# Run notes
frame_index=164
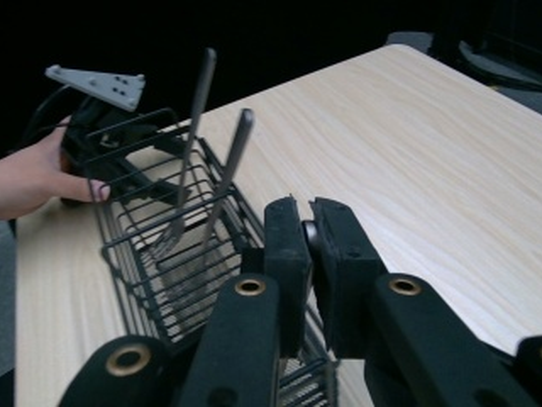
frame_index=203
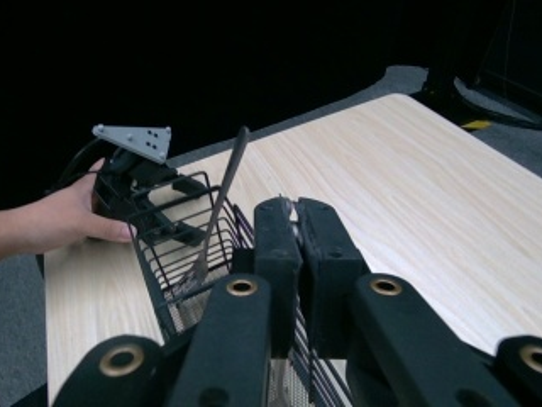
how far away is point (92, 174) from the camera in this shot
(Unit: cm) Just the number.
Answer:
40.0
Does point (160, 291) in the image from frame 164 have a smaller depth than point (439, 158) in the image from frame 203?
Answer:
Yep
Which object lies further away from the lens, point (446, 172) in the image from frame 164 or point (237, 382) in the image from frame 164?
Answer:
point (446, 172) in the image from frame 164
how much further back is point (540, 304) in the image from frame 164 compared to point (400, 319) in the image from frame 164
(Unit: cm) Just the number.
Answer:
22.4
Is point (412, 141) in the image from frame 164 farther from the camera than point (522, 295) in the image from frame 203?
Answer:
Yep
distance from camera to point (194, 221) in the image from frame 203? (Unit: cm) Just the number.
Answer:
47.8
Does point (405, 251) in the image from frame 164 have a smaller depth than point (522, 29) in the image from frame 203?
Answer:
Yep
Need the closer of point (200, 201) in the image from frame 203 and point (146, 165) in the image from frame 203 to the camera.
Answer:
point (146, 165) in the image from frame 203
